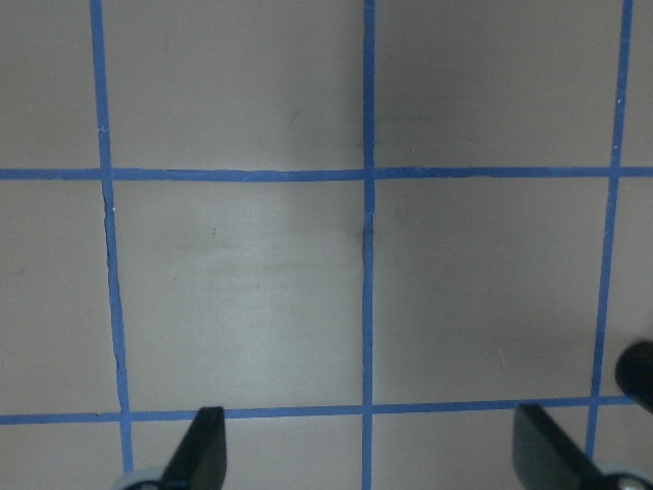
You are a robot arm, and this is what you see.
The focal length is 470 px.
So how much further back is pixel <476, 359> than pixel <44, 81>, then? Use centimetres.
6.5
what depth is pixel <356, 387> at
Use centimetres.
47.8
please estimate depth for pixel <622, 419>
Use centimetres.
50.3
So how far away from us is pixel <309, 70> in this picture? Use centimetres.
42.9
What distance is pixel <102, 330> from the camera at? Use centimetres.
45.5
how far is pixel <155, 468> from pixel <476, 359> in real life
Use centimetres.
34.5
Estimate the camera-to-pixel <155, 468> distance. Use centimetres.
47.9
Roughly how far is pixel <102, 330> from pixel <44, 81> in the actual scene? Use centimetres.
23.3
